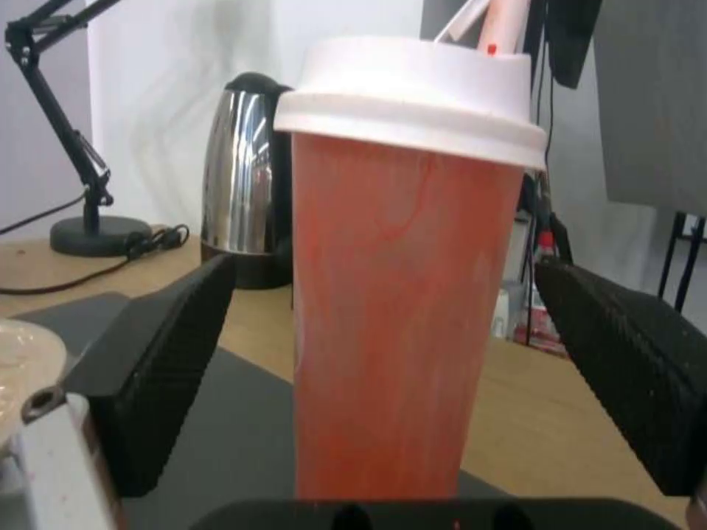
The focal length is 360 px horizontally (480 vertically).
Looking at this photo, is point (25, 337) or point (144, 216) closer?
point (25, 337)

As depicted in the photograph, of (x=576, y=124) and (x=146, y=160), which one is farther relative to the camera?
(x=576, y=124)

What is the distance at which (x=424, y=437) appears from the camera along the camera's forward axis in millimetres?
104

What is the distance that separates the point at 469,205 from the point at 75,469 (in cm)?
8.7

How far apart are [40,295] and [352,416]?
509mm

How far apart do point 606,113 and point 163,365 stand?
168.9 centimetres

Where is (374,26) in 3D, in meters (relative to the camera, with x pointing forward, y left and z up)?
(0.535, -0.031, 0.268)

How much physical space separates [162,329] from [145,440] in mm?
19

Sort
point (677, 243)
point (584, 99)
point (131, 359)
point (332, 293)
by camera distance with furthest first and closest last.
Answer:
point (584, 99), point (677, 243), point (332, 293), point (131, 359)

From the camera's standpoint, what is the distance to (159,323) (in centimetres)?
8.5

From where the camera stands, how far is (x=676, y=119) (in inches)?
42.27

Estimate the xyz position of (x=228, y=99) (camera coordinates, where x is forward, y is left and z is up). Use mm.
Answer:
(521, 181, 181)

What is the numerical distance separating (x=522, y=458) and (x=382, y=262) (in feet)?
0.897

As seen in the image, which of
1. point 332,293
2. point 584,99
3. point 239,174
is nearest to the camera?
point 332,293

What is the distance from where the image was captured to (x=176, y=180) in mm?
804

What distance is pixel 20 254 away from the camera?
544 millimetres

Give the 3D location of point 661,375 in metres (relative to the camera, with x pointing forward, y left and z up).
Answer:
(0.074, -0.064, -0.017)

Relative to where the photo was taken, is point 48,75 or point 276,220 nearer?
point 276,220

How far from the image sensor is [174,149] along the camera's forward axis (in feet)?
2.607

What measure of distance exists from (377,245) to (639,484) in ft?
1.089

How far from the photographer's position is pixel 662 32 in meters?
1.052

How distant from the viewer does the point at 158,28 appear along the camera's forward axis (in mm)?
766

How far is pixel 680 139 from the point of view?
1.089 metres
